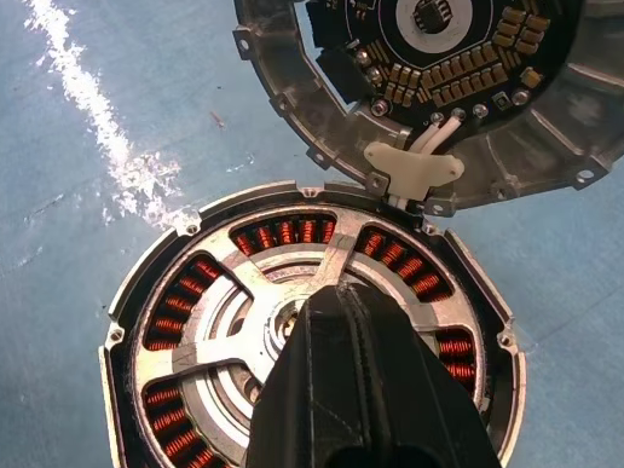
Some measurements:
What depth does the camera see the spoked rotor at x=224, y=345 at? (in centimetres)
11
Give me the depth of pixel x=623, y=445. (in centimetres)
13
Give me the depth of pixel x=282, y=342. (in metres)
0.11
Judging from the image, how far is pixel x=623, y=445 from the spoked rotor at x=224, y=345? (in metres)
0.11
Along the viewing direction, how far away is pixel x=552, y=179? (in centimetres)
11
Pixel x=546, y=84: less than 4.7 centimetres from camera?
nope
